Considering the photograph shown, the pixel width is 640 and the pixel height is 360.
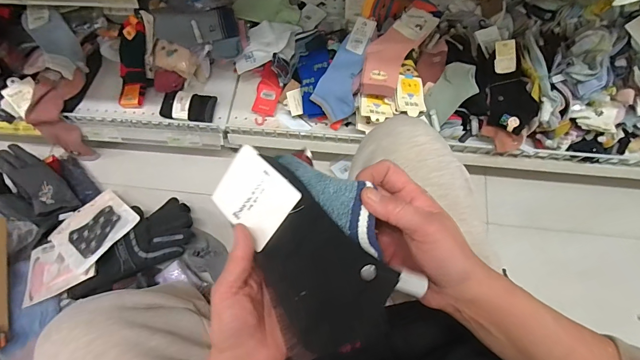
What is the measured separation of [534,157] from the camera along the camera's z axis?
77.6 cm

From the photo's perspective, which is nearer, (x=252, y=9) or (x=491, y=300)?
(x=491, y=300)

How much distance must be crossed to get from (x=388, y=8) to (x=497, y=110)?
1.301 feet

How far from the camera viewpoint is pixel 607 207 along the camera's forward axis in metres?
1.183

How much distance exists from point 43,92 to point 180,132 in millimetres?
323

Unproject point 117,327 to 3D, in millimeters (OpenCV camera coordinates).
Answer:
(-203, 148, 348)

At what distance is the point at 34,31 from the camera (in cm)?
77.6

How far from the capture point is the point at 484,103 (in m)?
0.717

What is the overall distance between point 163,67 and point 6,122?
1.294ft

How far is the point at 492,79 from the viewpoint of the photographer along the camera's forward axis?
721 mm

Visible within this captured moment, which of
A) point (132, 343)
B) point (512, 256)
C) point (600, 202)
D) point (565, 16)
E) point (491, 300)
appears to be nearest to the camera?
point (491, 300)

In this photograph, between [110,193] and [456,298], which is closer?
[456,298]

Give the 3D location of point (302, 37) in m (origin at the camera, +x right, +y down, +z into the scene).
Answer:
(-0.043, -0.349, 0.847)

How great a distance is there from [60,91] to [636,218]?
1683 mm

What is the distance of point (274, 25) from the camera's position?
858mm

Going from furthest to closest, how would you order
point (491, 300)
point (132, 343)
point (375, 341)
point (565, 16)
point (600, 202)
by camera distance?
point (600, 202) > point (565, 16) > point (375, 341) > point (132, 343) > point (491, 300)

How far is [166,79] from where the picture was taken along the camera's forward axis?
82.4cm

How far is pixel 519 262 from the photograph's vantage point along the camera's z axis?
2.826 ft

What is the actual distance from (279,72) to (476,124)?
462 mm

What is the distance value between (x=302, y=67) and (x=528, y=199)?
1210 millimetres

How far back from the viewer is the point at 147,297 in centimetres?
40.5

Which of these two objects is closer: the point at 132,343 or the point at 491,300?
the point at 491,300

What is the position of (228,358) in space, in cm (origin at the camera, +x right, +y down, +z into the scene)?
(-7.3, 14.3, 27.8)
